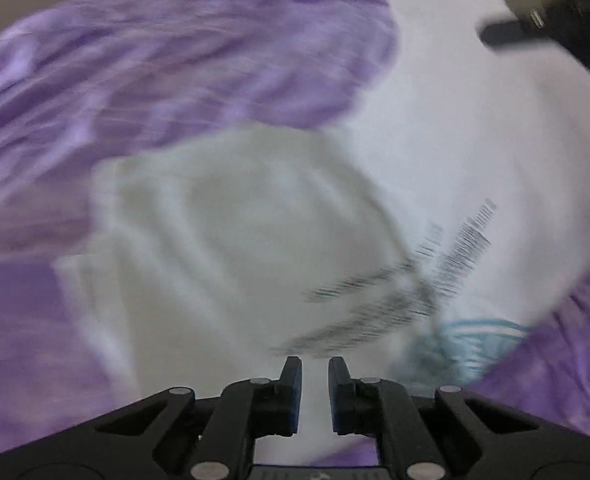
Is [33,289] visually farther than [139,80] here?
No

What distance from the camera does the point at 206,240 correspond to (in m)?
0.29

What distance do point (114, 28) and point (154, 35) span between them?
0.10 meters

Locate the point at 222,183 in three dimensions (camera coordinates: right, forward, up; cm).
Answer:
(-6.6, 32.7, 5.1)

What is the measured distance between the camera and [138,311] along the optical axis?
249 mm

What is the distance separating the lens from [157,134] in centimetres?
36.3

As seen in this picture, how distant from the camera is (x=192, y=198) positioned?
31.4cm

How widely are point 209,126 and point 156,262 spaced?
0.17m

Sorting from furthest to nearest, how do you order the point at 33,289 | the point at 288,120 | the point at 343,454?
the point at 288,120 > the point at 33,289 > the point at 343,454

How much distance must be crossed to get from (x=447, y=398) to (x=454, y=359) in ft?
0.63

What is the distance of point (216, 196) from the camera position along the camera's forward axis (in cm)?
31.8

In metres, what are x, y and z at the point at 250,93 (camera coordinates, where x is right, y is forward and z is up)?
(-0.057, 0.433, 0.184)

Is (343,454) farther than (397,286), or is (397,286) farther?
(397,286)

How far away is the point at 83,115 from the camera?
359 mm

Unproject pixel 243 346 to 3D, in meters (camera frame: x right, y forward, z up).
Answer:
(-0.037, 0.247, -0.073)

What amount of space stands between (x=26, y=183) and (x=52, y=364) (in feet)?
0.59

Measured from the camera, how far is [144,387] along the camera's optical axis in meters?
0.21

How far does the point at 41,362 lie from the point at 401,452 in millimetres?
275

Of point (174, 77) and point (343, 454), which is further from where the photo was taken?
point (174, 77)

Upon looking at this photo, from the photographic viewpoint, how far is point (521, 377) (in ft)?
0.81

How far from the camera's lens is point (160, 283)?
26.4 centimetres

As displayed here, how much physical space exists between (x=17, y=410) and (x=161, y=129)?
0.999 ft

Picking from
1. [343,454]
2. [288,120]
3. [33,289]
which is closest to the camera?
[343,454]
